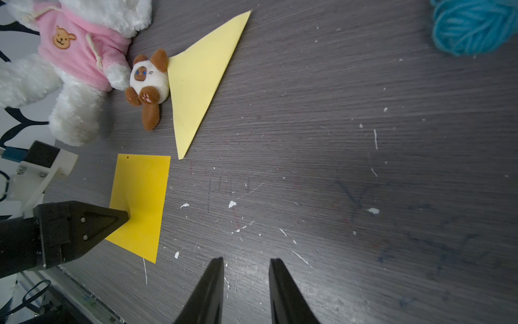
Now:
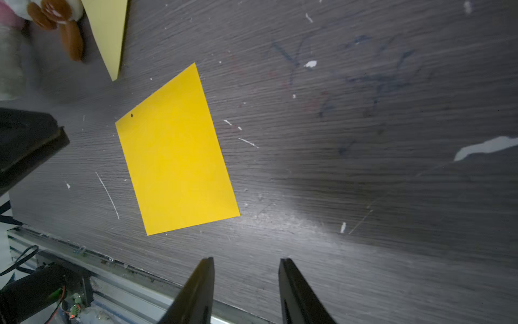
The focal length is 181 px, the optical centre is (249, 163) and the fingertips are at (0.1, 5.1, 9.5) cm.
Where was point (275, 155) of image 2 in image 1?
[328, 281]
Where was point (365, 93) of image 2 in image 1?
[428, 256]
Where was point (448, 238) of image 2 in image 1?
out of view
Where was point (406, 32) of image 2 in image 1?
[469, 216]
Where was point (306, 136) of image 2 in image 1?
[364, 275]
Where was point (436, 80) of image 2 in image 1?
[503, 270]
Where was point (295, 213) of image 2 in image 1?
out of view
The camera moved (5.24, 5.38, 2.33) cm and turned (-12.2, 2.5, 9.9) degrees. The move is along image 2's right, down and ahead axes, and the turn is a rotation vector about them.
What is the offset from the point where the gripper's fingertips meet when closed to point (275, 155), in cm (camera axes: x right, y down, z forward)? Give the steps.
Same point in image 1: (328, 281)
Lens distortion: small, but non-square pixels can throw off triangulation
Depth ≈ 15.2 cm
Right of the camera = (x - centre x) × depth / focal length = (275 - 249) × 15.2 / 181 = 2.2 cm
Down from the camera = (y - centre y) × depth / focal length = (155 - 163) × 15.2 / 181 = -0.7 cm
From the fingertips = (right, down, depth) - fingertips = (2.2, -0.7, 15.2) - (0.1, 5.1, 9.5) = (2.1, -5.8, 5.7) cm
Is that point where the fingertips would close? no
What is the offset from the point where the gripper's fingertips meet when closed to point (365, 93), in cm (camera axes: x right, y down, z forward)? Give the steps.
Same point in image 1: (428, 256)
Lens distortion: small, but non-square pixels can throw off triangulation
Depth ≈ 12.1 cm
Right of the camera ≈ 7.7 cm
Down from the camera ≈ -4.4 cm
From the fingertips = (right, down, depth) - fingertips = (7.7, -4.4, 12.1) - (0.1, 5.1, 9.5) = (7.6, -9.5, 2.6) cm
Is that point where the fingertips would close? no
